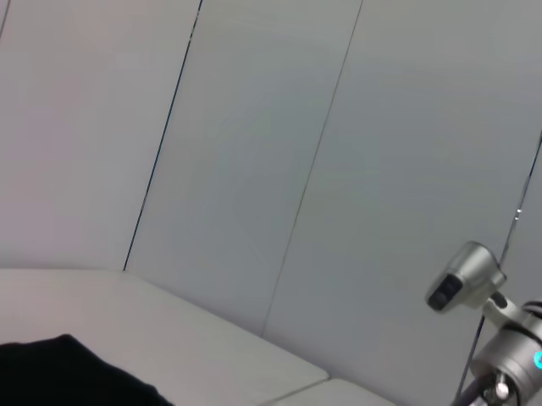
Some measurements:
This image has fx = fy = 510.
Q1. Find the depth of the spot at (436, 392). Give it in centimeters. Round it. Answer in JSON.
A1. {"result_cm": 87}

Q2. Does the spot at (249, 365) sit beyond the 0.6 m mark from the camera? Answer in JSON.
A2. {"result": true}

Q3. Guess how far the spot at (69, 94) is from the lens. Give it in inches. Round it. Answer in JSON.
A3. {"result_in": 39}

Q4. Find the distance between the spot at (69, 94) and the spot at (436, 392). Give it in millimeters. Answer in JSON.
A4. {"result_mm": 848}

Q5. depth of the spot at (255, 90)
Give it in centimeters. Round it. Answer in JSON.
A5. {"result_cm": 109}

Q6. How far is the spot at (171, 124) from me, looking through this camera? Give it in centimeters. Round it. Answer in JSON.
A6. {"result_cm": 118}

